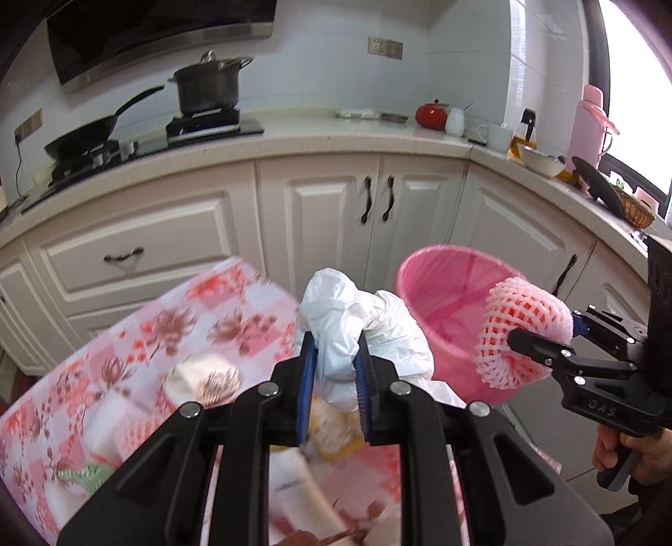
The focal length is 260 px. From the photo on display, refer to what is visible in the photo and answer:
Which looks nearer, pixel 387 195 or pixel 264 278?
pixel 264 278

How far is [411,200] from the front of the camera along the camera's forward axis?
67.8 centimetres

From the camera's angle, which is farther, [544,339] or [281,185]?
[281,185]

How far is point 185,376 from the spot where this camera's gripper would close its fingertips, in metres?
0.177

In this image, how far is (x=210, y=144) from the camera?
1.392ft

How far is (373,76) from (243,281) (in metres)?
1.069

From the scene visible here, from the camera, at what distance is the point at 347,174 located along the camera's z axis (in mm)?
573

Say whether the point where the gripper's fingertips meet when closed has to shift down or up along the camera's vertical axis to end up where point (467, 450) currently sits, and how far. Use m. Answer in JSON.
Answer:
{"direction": "down", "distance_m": 0.019}

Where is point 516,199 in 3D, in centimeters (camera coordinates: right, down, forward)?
(46.2, -19.4, 51.9)

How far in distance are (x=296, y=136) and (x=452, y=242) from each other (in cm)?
60.8

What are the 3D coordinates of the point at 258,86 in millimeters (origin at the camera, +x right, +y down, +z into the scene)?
(-303, -754, 793)

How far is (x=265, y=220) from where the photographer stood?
0.581 meters

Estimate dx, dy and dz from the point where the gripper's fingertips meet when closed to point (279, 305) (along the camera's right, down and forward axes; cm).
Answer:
(-8.1, 0.9, 24.4)

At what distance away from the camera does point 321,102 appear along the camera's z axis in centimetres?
91.9

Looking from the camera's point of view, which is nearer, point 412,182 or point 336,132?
point 336,132

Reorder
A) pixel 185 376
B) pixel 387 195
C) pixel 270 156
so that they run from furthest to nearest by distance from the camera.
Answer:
pixel 387 195, pixel 270 156, pixel 185 376

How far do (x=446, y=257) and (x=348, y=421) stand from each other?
30.1 cm

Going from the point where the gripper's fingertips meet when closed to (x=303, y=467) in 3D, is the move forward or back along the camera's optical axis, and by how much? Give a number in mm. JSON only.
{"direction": "forward", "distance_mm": 50}

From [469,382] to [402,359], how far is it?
0.594 feet

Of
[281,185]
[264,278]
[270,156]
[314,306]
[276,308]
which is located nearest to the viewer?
[314,306]

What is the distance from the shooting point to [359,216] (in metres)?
0.660

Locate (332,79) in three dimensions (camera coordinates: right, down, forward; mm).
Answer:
(-11, -829, 863)

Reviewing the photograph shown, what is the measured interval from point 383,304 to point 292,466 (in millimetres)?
168

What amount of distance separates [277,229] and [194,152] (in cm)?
27.3

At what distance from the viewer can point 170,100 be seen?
689 millimetres

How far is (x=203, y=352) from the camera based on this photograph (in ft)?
0.982

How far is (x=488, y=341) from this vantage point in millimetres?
169
